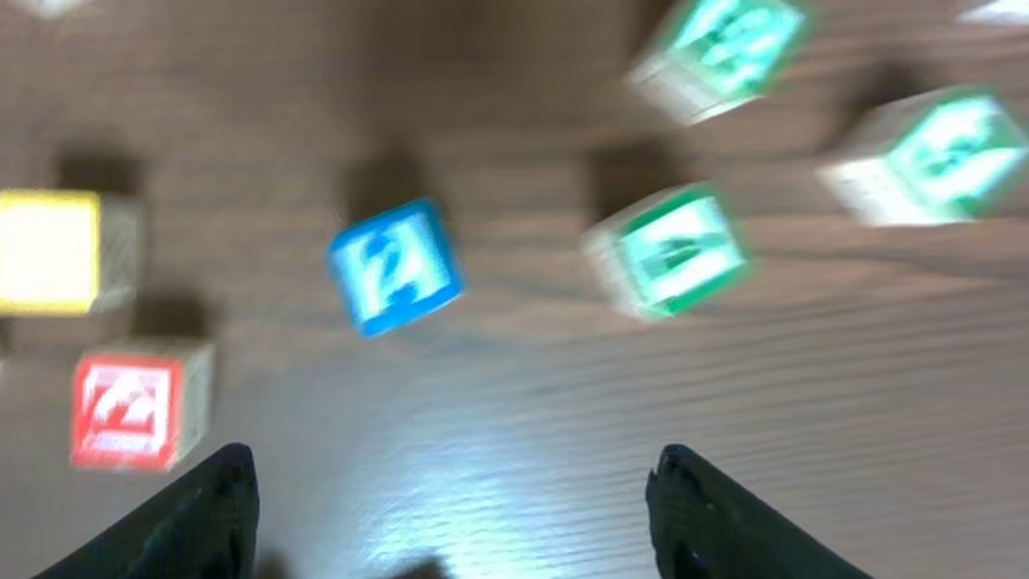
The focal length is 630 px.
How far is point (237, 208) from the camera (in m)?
0.205
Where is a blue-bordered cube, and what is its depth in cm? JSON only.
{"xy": [391, 252], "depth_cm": 17.8}
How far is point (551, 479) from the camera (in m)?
0.213
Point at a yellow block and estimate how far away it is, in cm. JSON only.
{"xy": [41, 220], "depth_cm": 17.3}
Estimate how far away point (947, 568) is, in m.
0.219
